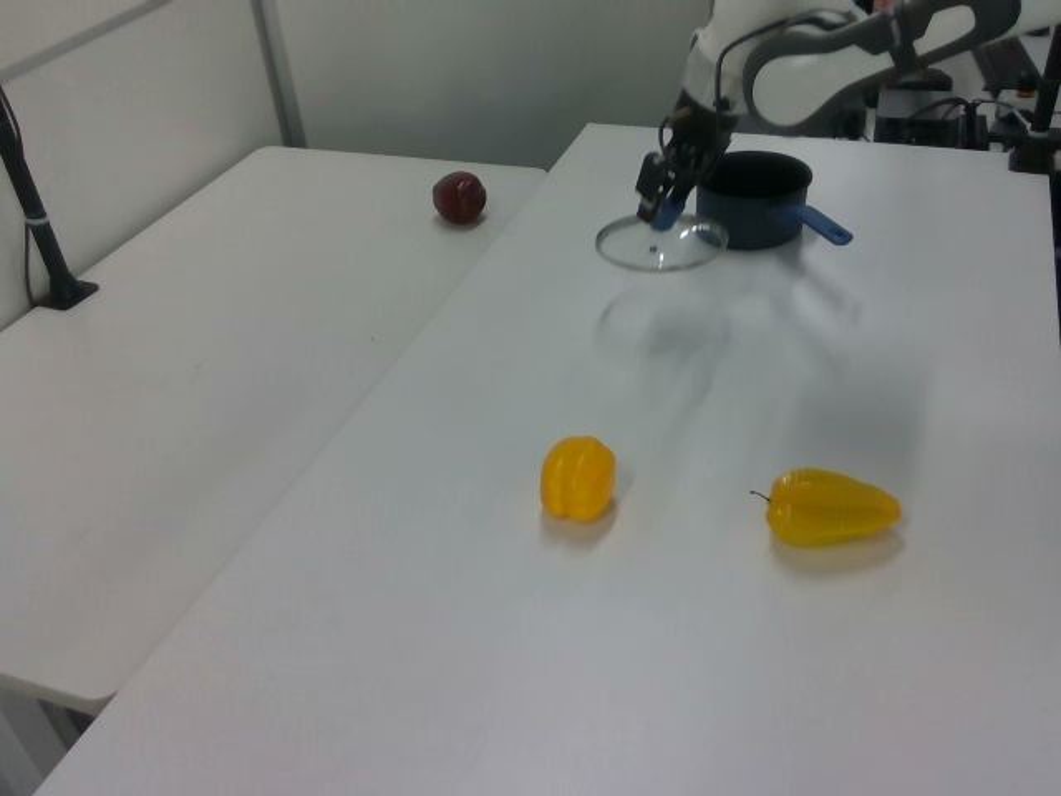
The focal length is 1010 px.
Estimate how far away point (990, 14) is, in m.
0.877
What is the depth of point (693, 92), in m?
1.118
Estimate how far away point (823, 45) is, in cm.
94.7
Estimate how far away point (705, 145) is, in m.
1.158
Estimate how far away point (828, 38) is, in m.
0.944
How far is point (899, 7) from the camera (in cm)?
91.4
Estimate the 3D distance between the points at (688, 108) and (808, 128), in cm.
18.5
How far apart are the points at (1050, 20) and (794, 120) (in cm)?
23.0
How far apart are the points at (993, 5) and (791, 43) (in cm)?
17.6
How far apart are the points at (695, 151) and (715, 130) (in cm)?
5.5
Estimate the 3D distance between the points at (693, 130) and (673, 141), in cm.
3.2
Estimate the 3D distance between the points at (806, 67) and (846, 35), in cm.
4.3
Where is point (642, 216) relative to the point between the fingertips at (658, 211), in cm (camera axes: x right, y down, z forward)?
-2.4, 1.2, -3.2
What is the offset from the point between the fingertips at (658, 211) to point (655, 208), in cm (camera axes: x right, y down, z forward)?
-1.0, 0.4, -4.4
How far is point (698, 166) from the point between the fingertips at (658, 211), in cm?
8.1
